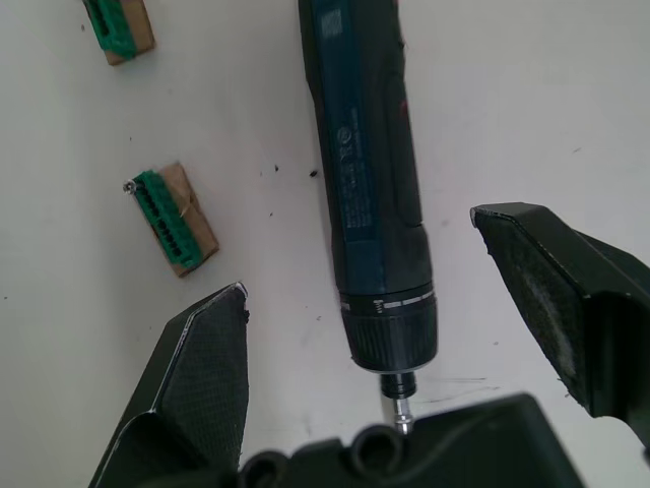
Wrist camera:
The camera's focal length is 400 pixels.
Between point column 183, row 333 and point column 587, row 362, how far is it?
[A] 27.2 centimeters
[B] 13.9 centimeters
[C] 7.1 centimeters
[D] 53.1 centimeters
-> C
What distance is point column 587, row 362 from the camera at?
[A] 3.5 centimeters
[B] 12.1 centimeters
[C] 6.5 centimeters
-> C
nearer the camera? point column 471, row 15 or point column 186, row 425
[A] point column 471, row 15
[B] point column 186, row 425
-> B
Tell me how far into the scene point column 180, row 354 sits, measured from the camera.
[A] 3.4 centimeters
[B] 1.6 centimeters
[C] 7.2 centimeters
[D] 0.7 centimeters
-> C
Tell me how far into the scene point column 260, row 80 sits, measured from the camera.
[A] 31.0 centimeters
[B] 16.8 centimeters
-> B
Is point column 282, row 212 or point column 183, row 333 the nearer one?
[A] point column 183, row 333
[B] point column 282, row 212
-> A
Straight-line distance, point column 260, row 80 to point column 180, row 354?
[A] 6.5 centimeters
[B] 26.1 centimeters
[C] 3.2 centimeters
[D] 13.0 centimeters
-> D
